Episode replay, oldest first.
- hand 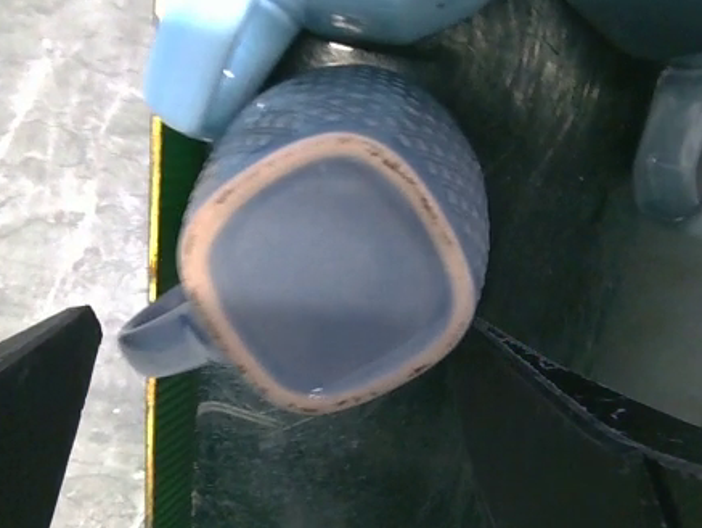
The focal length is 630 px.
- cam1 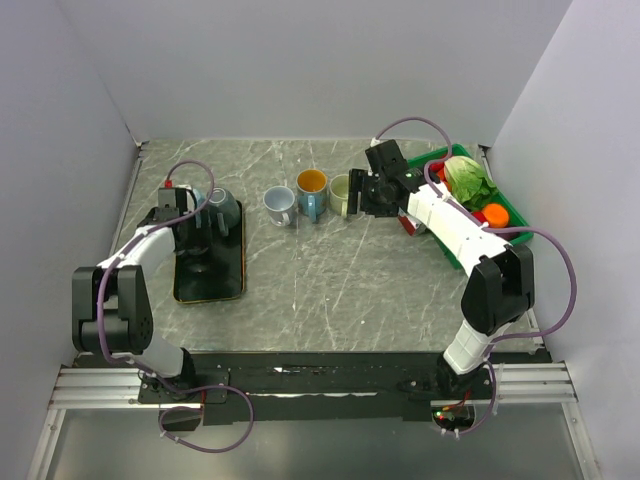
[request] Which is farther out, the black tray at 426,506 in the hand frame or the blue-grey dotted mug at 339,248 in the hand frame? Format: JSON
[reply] {"estimate": "black tray"}
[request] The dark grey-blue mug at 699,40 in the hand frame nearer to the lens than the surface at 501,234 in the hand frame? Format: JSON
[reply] {"estimate": true}
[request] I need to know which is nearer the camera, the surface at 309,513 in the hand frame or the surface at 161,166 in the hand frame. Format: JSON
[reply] {"estimate": "surface at 161,166 in the hand frame"}
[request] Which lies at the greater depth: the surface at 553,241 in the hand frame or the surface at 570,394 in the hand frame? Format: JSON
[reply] {"estimate": "surface at 553,241 in the hand frame"}
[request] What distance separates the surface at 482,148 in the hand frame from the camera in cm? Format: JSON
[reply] {"estimate_cm": 18.0}
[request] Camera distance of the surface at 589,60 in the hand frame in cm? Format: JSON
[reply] {"estimate_cm": 17.3}
